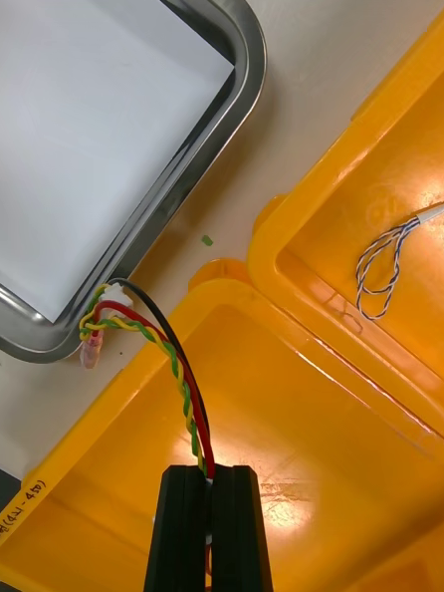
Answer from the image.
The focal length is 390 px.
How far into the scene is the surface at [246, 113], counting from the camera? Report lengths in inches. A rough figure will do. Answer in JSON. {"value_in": 8}
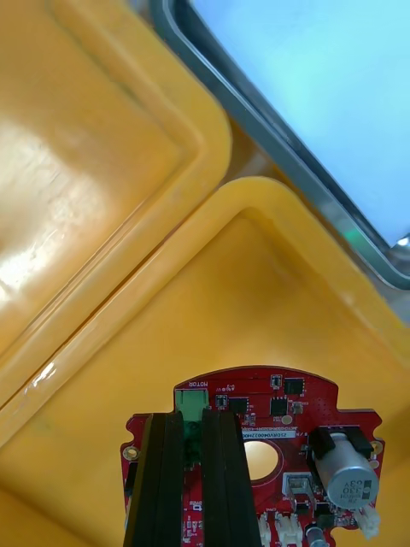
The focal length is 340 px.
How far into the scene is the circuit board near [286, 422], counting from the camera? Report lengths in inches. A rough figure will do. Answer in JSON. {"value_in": 5}
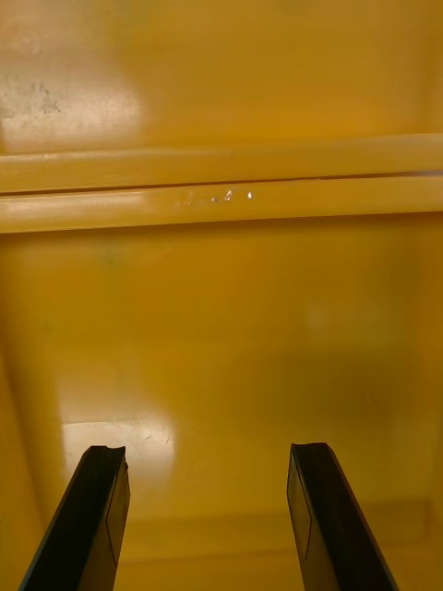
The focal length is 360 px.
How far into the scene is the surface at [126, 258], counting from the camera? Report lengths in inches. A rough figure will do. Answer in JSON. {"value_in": 9}
